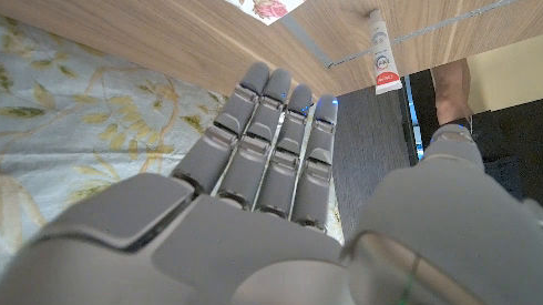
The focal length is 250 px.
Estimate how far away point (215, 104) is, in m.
0.57
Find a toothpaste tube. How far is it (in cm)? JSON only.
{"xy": [379, 58], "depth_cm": 38.4}
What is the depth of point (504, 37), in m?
0.55
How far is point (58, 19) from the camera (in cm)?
31.3
